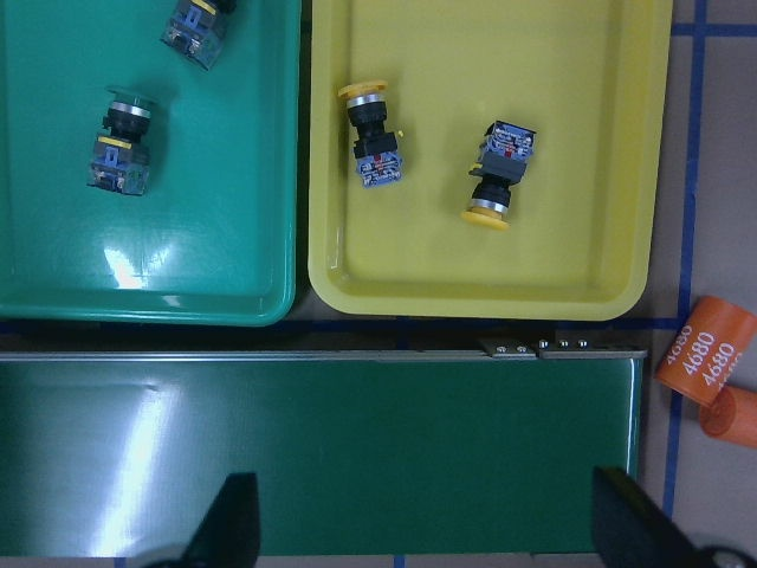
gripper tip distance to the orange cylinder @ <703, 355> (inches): 14.1
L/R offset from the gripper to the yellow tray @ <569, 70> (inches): right by 5.3
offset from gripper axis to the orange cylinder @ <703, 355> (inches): right by 9.4; down by 1.1
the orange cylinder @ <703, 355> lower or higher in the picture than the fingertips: higher
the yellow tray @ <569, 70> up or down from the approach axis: up
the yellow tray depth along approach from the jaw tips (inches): 11.7
